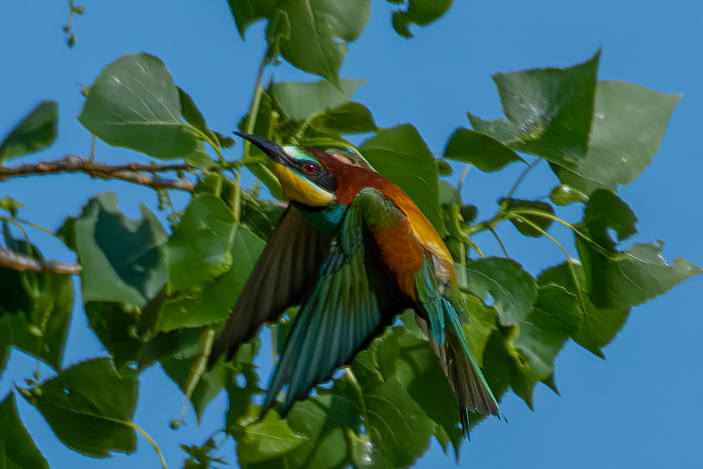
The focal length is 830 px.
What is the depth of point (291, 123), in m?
0.636
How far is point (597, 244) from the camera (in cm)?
60.8
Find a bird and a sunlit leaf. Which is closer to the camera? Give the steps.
Bird: pixel (351, 279), depth ≈ 50.0 cm
Sunlit leaf: pixel (139, 110), depth ≈ 58.4 cm
Compare the depths: 50.0 < 58.4
Closer: bird
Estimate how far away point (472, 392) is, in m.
0.512
